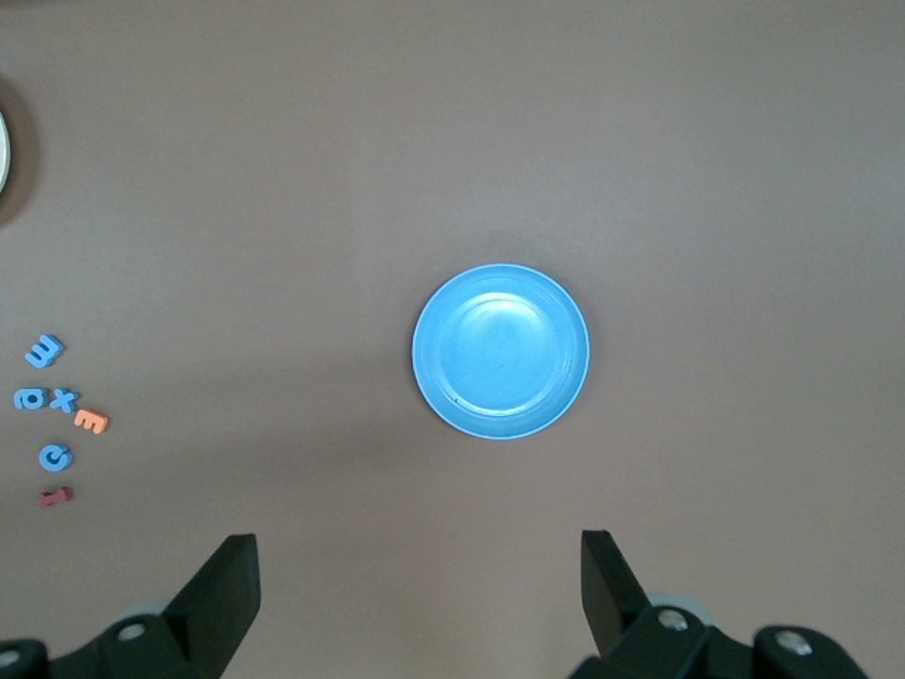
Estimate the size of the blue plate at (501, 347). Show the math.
Physical size ≈ 19.7 cm
Edge pixels: (501, 263), (501, 439)
Apparent size = 439 - 263 = 176 px
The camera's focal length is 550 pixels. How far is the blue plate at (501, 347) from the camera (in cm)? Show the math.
Distance from the camera = focal length × physical size / apparent size = 550 × 19.7 / 176 = 61.6 cm
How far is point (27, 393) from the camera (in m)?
0.624
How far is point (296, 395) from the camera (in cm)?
63.6
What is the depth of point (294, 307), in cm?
62.5
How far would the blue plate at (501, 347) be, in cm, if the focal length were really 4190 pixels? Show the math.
Distance from the camera = focal length × physical size / apparent size = 4190 × 19.7 / 176 = 469.0 cm
